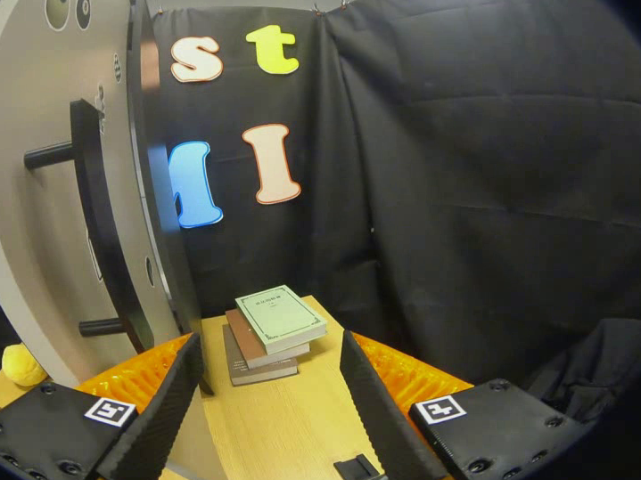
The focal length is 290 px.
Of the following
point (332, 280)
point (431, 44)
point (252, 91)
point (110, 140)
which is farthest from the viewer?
point (332, 280)

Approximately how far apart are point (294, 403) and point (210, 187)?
76.0 cm

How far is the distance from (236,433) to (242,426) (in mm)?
25

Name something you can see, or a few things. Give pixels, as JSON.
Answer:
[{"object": "black bar handle", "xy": [99, 231]}]

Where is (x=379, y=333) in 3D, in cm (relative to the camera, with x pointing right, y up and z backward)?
(25.0, -43.0, -109.3)

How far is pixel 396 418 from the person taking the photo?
7.6 cm

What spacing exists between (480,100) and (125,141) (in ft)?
2.665

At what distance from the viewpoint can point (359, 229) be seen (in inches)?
40.57

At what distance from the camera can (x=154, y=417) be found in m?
0.066

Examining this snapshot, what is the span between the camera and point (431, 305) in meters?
0.864

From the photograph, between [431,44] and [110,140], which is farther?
[431,44]

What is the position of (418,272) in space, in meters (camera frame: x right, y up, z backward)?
(0.319, -0.119, -0.880)

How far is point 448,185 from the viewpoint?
2.455 ft

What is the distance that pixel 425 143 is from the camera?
76.6cm

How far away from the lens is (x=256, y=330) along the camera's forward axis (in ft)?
2.182

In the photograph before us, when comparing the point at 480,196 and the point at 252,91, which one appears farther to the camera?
the point at 252,91

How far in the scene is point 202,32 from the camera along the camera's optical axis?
0.717 metres

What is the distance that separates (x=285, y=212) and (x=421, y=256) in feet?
1.614
